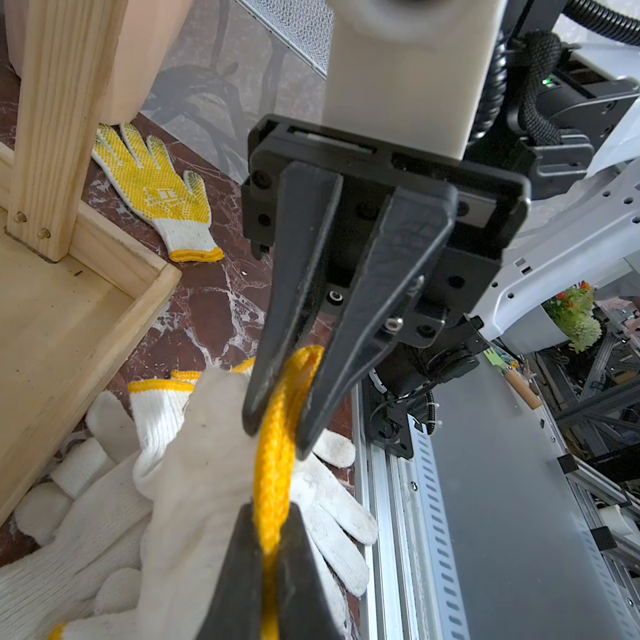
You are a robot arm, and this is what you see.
To be in line with the yellow patterned glove, the fingertips should slide 0.13 m to the left.
The remaining forward travel before the fingers are even with the yellow patterned glove is 0.41 m.
To point straight at the yellow patterned glove, the robot's hand shifts in its camera picture up.
